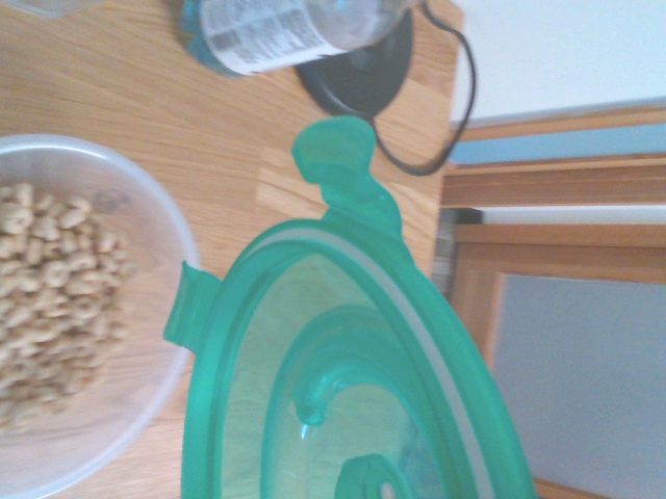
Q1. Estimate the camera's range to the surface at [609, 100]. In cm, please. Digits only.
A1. 89.5

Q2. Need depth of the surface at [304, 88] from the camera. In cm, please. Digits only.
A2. 49.7

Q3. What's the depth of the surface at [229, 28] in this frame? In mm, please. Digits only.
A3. 372

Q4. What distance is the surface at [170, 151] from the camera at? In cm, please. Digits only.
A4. 41.5

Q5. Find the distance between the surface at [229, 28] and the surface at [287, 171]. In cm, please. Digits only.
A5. 14.0

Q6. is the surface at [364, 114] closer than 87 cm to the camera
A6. Yes

